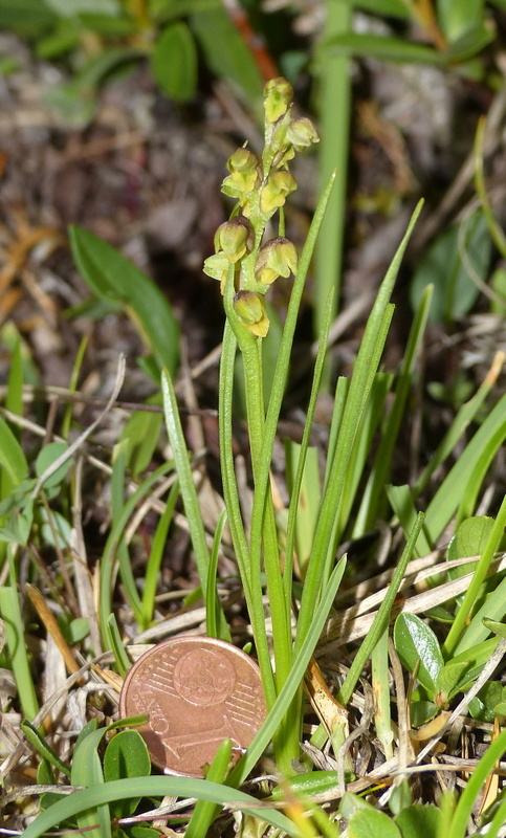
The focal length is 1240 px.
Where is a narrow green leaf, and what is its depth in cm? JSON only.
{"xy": [189, 491], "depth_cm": 14.5}
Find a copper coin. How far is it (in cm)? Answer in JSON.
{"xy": [194, 701], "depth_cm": 14.1}
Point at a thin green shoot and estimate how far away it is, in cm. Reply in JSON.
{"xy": [156, 558], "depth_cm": 15.9}
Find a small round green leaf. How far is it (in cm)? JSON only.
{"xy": [418, 649], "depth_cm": 13.8}
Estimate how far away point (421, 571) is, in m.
0.150
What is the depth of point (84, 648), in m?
0.157
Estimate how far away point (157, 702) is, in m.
0.141
